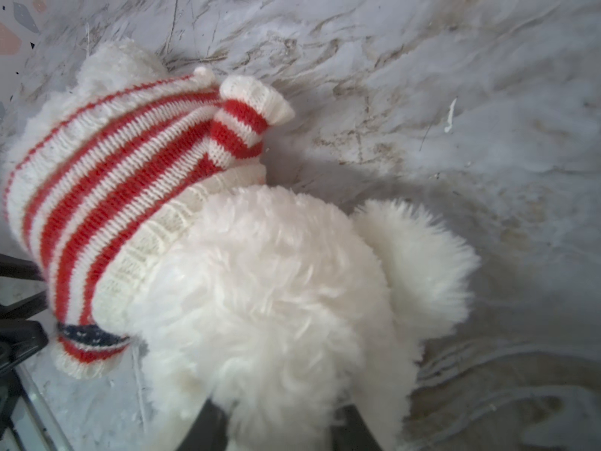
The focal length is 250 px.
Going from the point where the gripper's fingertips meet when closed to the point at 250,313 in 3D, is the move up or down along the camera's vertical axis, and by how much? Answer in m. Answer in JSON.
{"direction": "up", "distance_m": 0.027}

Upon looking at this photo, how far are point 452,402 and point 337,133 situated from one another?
0.468ft

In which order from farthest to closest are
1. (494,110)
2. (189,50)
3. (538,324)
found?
(189,50) > (494,110) > (538,324)

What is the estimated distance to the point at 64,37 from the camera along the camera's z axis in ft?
1.120

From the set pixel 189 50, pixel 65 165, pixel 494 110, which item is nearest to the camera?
pixel 65 165

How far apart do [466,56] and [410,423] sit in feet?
0.586

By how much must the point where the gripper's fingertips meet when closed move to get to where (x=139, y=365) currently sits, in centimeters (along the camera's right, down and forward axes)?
(-11.3, 5.0, 8.9)

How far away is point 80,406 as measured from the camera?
0.196 meters

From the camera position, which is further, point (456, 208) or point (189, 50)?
point (189, 50)

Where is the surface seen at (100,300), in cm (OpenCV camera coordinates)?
(-8.0, 2.8, 9.4)

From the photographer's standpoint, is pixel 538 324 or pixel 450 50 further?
pixel 450 50

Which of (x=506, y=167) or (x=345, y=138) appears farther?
(x=345, y=138)

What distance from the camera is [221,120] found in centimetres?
10.7

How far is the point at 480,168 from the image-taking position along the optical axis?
0.134m

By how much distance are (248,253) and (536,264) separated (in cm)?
12.6

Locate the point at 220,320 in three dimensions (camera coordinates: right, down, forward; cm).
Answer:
(-2.3, 2.5, 7.0)

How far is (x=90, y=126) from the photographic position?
98 millimetres

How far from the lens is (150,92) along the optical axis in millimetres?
108

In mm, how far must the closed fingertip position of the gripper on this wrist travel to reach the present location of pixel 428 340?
78

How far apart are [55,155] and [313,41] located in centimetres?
17.1

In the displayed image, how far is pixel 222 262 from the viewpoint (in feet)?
0.251

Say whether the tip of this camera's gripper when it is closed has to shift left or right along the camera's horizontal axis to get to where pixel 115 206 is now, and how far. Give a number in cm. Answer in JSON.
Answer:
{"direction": "left", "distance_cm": 6.3}

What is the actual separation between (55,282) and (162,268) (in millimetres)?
62

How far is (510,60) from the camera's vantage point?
139 millimetres

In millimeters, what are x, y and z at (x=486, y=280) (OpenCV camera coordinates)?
(84, 24, 125)

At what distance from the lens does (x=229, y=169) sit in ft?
0.350

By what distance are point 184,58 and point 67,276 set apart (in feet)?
0.711
